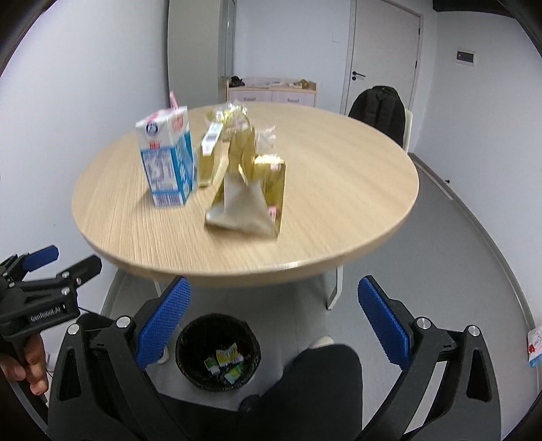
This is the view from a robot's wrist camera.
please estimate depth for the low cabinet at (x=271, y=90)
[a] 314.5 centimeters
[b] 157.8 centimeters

[b]

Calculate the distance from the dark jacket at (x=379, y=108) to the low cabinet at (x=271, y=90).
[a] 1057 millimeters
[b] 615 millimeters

[a]

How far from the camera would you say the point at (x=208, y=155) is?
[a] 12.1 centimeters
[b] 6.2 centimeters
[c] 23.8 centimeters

[c]

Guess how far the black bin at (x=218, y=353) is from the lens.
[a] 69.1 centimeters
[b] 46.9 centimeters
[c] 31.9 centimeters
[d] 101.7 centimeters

[a]

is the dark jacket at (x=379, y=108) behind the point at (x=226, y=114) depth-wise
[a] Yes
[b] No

[a]

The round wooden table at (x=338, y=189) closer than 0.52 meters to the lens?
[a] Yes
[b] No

[a]

